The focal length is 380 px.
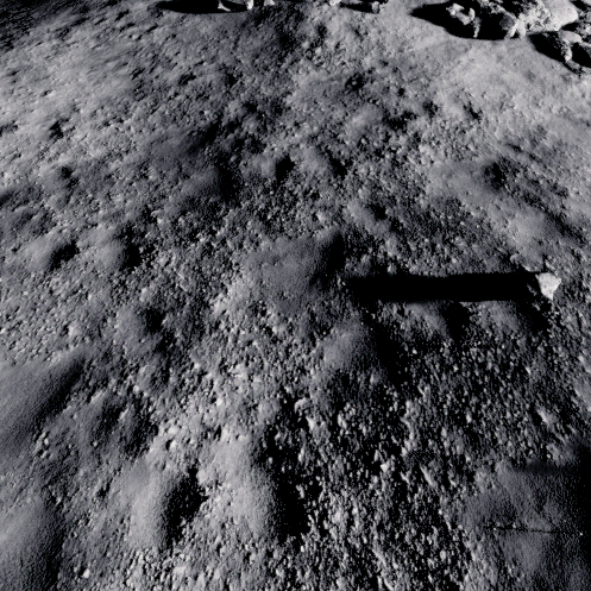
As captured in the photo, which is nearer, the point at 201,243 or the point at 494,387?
the point at 494,387

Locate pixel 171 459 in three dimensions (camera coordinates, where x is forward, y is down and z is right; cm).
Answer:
(377, 166, -126)

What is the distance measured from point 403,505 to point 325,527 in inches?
33.1

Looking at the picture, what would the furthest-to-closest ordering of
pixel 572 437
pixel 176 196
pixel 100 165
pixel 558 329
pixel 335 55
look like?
pixel 335 55 > pixel 100 165 > pixel 176 196 > pixel 558 329 > pixel 572 437

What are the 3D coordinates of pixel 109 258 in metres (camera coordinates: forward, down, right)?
(5.61, -0.56, -2.83)

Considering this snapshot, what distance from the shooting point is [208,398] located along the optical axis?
4.26 meters

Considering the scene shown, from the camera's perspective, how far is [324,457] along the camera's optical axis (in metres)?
4.06

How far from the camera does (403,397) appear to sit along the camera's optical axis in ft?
15.2

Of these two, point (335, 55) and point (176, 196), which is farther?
point (335, 55)

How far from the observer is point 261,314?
519 centimetres

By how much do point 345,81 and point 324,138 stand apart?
2.63 metres

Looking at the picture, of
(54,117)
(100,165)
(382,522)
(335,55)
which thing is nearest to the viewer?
(382,522)

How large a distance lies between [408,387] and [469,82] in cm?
898

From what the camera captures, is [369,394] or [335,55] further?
[335,55]

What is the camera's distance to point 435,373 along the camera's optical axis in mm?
4853

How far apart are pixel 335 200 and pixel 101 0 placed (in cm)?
1079

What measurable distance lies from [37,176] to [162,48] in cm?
549

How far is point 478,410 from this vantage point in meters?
4.60

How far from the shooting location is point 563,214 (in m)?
6.99

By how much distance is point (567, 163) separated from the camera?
8.26 m

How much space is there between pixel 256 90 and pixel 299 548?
9.07 m

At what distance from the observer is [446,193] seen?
711 cm

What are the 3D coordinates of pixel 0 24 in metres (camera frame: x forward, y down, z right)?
(10.03, -7.54, -8.21)
